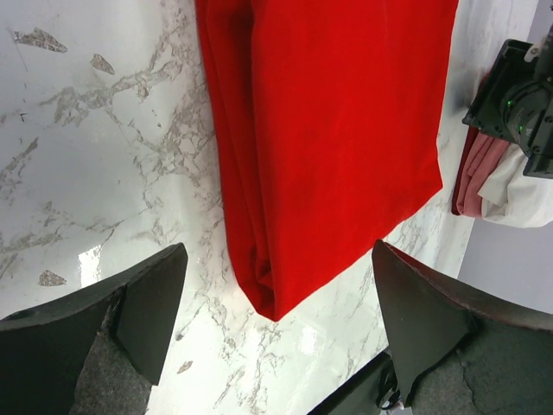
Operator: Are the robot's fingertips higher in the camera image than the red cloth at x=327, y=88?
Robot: No
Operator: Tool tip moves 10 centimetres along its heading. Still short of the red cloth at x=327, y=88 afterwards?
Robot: No
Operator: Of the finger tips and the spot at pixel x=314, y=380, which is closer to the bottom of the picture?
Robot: The spot at pixel x=314, y=380
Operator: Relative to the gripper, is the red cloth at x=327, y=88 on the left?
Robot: No
